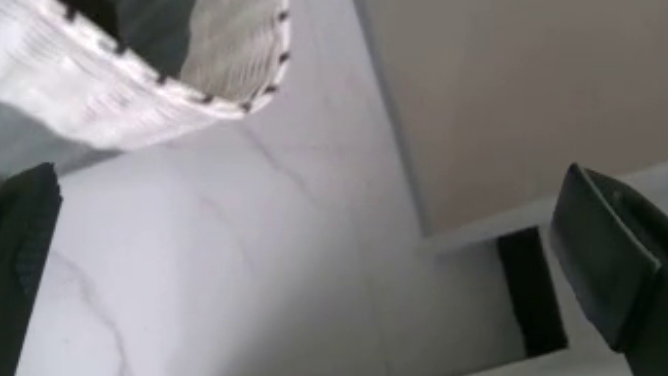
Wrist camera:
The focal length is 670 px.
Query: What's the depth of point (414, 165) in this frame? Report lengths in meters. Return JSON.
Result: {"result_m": 1.222}
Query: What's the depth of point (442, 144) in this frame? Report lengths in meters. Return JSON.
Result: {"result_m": 1.187}
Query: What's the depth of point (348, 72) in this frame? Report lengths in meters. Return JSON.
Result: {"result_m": 1.215}
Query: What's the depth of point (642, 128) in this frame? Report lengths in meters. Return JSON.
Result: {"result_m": 0.989}
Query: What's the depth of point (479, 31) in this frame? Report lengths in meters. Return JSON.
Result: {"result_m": 1.134}
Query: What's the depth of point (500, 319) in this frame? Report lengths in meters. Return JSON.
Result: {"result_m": 1.282}
